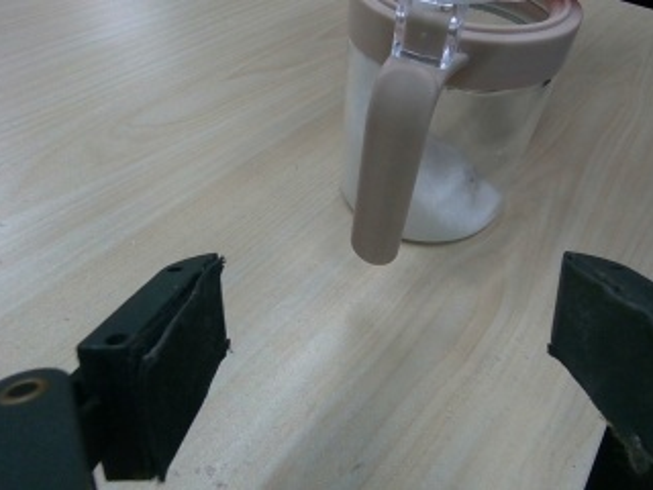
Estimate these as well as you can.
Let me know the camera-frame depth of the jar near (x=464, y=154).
162 millimetres
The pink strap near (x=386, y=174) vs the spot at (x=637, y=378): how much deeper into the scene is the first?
65 millimetres
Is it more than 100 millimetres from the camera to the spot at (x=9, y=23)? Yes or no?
yes
